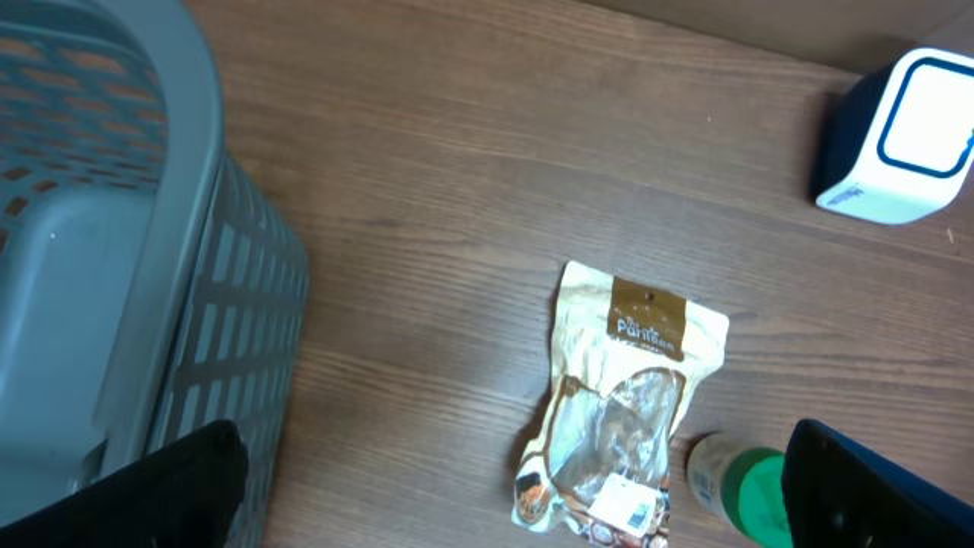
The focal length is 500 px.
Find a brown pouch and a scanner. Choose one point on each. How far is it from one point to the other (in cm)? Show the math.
Brown pouch: pixel (624, 399), depth ~ 41.1 cm
Scanner: pixel (907, 134), depth ~ 39.4 cm
Difference across the image ~ 31.2 cm
Depth difference = 41.1 - 39.4 = 1.7 cm
Distance = sqrt(difference across the image**2 + depth difference**2) = sqrt(31.2**2 + 1.7**2) = 31.2 cm
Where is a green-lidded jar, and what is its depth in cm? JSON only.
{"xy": [749, 489], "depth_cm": 34.2}
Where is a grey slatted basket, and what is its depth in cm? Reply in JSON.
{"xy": [105, 259], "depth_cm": 40.7}
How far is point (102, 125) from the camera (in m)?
0.293
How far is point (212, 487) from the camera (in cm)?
7.9
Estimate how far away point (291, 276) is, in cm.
34.9
